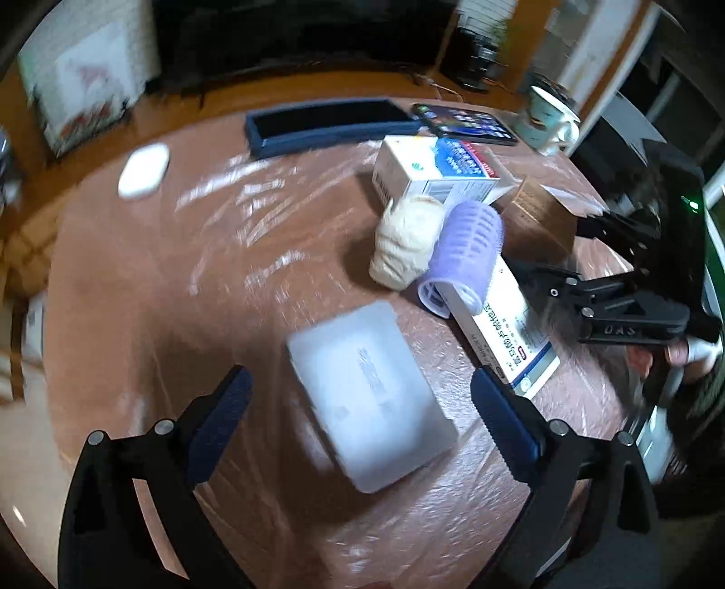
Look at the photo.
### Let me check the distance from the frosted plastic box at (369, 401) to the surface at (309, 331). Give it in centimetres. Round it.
~4 centimetres.

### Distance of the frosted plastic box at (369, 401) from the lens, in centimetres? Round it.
~12 centimetres.

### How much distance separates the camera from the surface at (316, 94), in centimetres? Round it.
~79 centimetres.

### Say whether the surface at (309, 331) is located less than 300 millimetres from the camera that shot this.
Yes.

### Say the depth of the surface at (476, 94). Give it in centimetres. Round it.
~112 centimetres.

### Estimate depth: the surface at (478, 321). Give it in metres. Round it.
~0.14 metres.

